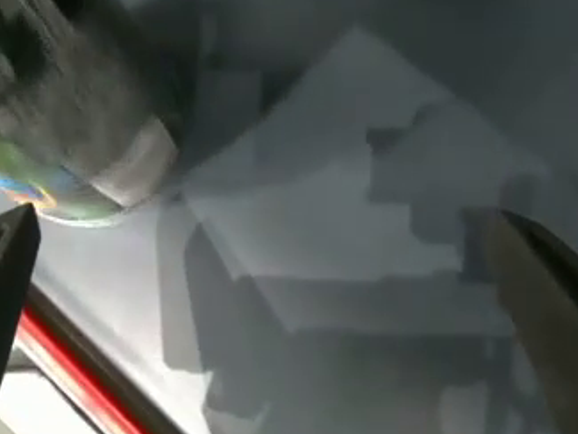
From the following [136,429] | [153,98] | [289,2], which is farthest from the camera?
[289,2]

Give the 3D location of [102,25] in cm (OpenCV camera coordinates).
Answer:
(-3.9, -3.9, 11.8)

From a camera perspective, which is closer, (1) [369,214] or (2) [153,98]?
(2) [153,98]

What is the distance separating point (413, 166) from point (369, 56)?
0.148 feet

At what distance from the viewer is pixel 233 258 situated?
20.6cm

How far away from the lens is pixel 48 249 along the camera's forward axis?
20.6cm

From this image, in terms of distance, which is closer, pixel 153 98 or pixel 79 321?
pixel 153 98

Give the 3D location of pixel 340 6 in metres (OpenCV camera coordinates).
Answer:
(0.019, -0.079, 0.226)

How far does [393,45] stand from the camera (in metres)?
0.22

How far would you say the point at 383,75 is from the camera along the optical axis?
0.22 metres

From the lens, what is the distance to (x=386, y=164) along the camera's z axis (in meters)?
0.21

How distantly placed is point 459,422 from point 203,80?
0.495 feet

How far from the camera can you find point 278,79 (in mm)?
220

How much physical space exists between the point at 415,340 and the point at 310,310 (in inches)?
1.44

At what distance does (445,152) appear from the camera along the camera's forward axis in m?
0.21

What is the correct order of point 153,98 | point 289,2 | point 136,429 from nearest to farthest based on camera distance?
point 153,98
point 136,429
point 289,2

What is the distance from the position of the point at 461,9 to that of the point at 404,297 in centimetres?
10.9

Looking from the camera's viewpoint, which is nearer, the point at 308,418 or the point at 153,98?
the point at 153,98

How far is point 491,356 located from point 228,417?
91 millimetres

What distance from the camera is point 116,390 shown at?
196 millimetres

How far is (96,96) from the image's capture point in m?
0.13

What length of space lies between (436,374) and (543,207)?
0.07 meters

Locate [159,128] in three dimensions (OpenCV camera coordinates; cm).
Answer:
(-4.0, -2.7, 17.5)
